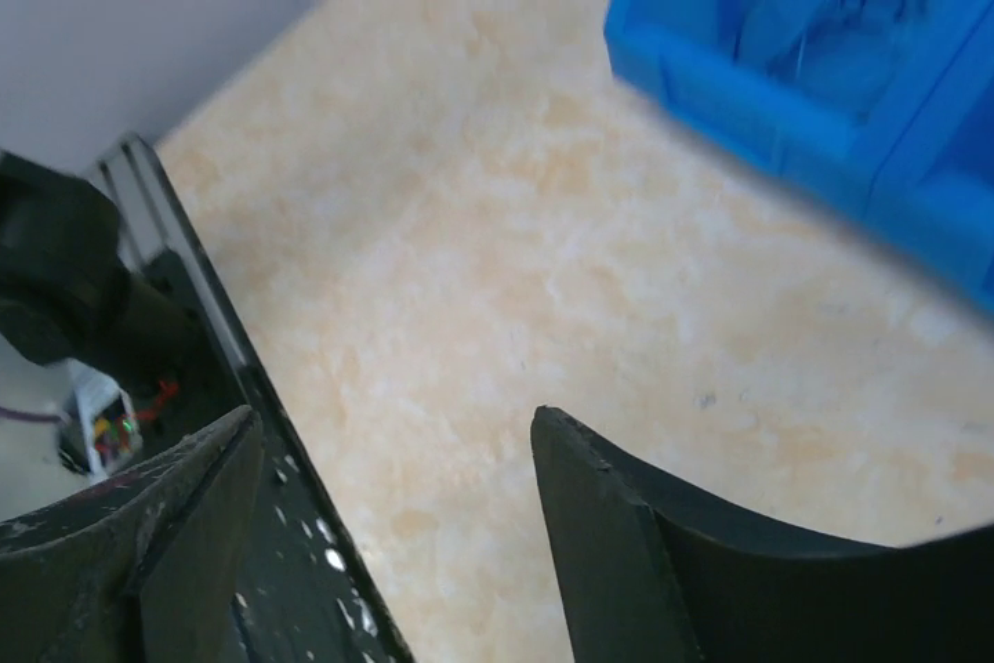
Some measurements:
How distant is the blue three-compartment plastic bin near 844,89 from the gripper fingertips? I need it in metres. 0.286 metres
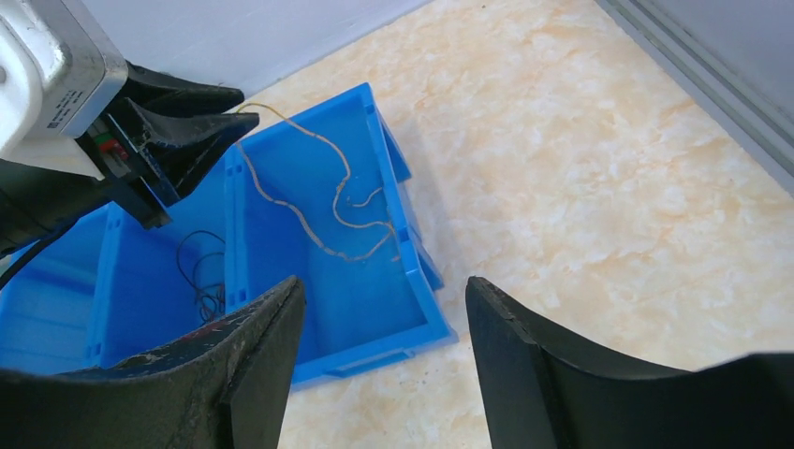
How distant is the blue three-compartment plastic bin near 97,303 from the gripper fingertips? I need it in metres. 0.366 metres
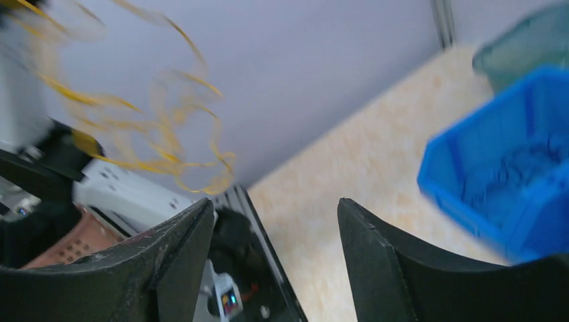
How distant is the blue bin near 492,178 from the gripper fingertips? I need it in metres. 0.442 metres
